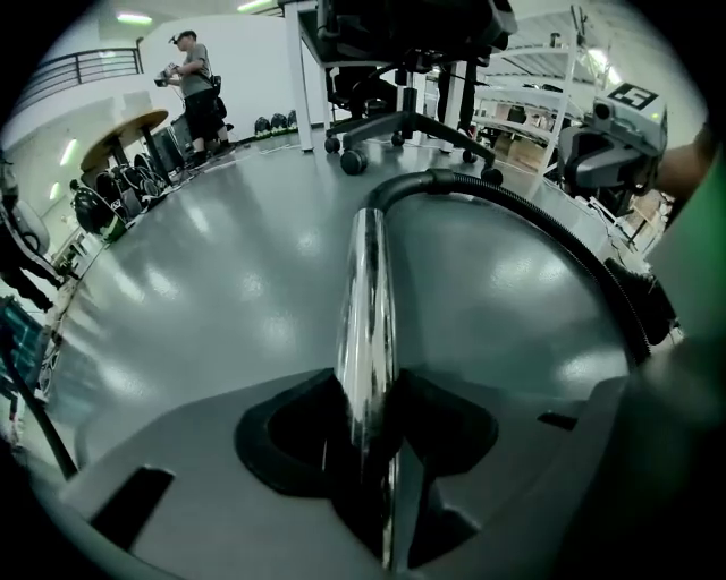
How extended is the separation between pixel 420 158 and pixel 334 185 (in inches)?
16.79

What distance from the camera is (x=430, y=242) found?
0.214 m

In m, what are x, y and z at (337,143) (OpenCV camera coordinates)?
(-0.105, -0.607, 0.595)

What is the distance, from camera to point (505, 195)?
25.6 cm

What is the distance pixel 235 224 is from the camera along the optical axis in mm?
271

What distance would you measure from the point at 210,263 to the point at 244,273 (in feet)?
0.279

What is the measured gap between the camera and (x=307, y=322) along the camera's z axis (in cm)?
15.1

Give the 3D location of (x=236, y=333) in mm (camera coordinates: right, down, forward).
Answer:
(-124, 47, 144)

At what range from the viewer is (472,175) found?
0.442m

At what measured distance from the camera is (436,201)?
290 mm

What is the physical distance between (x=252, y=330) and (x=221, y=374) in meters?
0.051

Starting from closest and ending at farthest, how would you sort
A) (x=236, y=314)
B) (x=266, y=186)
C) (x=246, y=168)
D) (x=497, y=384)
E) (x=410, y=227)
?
(x=497, y=384)
(x=236, y=314)
(x=410, y=227)
(x=266, y=186)
(x=246, y=168)

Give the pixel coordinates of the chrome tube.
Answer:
(365, 283)

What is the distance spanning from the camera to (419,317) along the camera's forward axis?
0.149 metres

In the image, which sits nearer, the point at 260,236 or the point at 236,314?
the point at 236,314

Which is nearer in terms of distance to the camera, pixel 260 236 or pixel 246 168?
pixel 260 236

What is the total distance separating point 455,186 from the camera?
0.871ft

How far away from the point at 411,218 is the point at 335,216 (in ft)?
0.392
